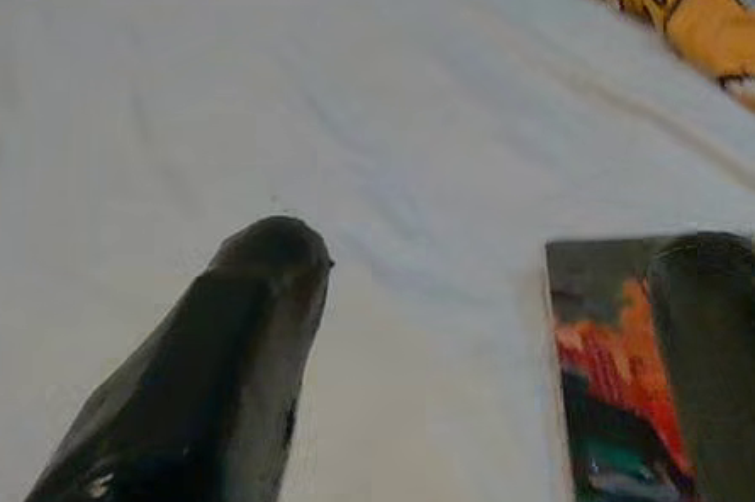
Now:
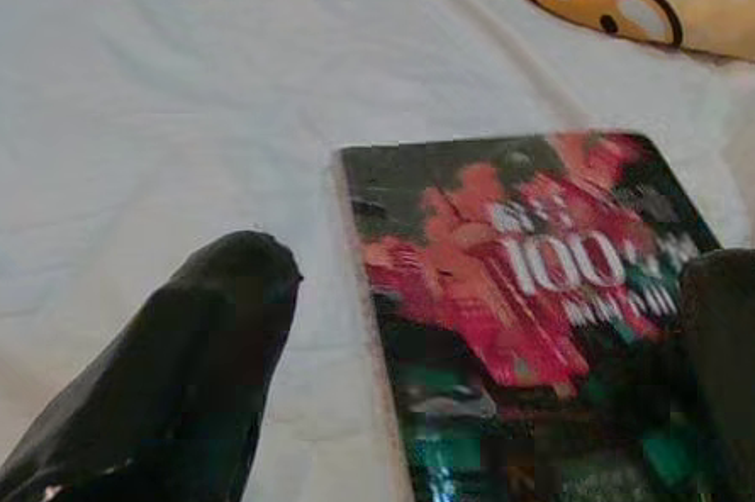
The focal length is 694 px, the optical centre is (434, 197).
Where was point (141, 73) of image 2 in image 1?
[385, 287]
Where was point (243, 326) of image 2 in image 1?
on the gripper
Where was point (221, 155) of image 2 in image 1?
[472, 375]
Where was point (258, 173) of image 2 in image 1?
[513, 394]
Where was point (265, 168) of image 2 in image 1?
[519, 387]
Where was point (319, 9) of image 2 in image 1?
[544, 178]
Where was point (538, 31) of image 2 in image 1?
out of view
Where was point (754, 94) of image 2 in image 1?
out of view
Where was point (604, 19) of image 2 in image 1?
out of view
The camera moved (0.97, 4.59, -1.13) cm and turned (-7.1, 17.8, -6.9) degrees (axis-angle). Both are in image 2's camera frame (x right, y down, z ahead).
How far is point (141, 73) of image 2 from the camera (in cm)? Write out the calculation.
Same point in image 1: (385, 287)
Lens distortion: small
Corrected for the turn = (385, 287) rotated by (7.1, -17.8, 6.9) degrees = (151, 183)
Disparity in y = 183 - 73 = 110 px
Pixels from centre = 183 - 197 = -14 px
Depth = (focal length * move down - pixels from centre * move ahead) / disparity = (694 * 4.59 - (-14) * (-1.13)) / 110 = (3185.46 - 15.82) / 110 = 3169.64 / 110 = 28.8 cm
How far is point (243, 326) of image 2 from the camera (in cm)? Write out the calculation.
Same point in image 1: it moves with the camera, so can't triangulate
Estimated depth ≈ 7.8 cm
